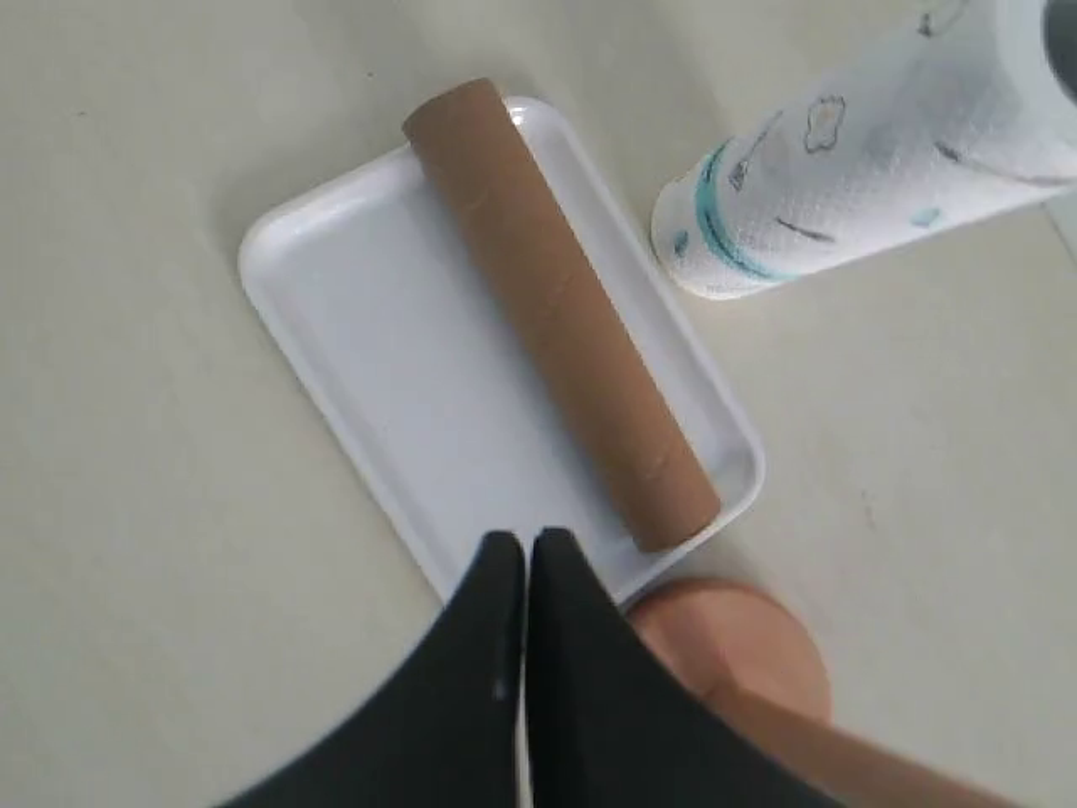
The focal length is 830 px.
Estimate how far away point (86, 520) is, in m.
0.38
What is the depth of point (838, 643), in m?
0.47
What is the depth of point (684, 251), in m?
0.43
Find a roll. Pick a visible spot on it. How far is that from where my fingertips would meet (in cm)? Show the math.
Where the fingertips would meet: at (532, 587), depth ≈ 12.0 cm
Roll: at (483, 172), depth ≈ 38.8 cm
Forward = object depth - fingertip depth = 38.8 - 12.0 = 26.8 cm
Right of the fingertips ≈ -2.4 cm
Down from the fingertips ≈ -12.3 cm
Straight-line distance = √(forward² + right² + down²) = √(26.8² + (-2.4)² + (-12.3)²) = 29.6 cm
